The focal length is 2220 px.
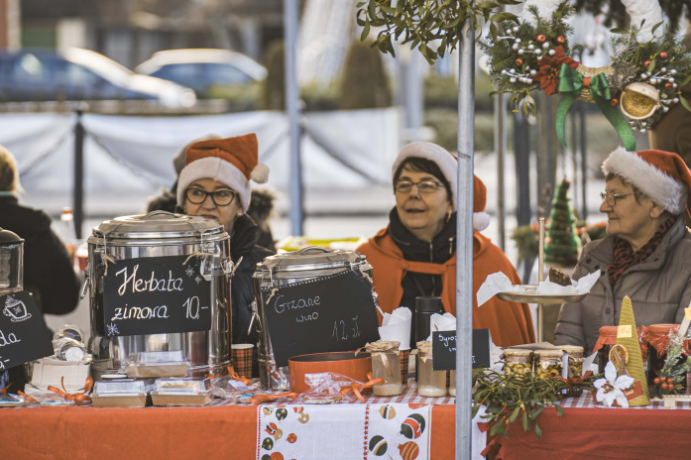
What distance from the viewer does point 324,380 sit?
20.1 ft

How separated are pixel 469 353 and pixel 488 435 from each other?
471 mm

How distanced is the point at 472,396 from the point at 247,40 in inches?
2272

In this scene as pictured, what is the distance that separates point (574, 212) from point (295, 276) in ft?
19.3

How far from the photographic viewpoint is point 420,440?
587 centimetres

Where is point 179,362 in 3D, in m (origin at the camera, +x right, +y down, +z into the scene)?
(-0.45, 0.36, 6.09)

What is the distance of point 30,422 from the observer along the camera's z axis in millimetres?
5842

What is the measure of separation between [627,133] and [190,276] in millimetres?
1817

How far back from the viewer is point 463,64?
17.9 ft

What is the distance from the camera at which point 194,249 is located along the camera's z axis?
617 centimetres

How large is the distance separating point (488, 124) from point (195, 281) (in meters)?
28.7

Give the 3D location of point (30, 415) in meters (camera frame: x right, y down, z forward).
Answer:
(-0.83, 0.49, 5.85)

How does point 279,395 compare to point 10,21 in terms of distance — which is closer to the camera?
point 279,395

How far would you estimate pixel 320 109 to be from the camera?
3827cm

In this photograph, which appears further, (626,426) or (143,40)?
(143,40)

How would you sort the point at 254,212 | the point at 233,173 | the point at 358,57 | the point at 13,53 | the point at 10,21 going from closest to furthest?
the point at 233,173, the point at 254,212, the point at 358,57, the point at 13,53, the point at 10,21

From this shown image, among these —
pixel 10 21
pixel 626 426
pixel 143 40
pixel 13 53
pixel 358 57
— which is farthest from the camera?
pixel 143 40

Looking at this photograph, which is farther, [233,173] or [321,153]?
[321,153]

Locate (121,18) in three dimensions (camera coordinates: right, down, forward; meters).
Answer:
(-6.21, -5.87, 61.54)

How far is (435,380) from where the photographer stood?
20.0 feet

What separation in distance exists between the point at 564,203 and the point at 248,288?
307 cm

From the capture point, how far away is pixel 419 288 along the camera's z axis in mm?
8524

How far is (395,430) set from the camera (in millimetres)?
5869
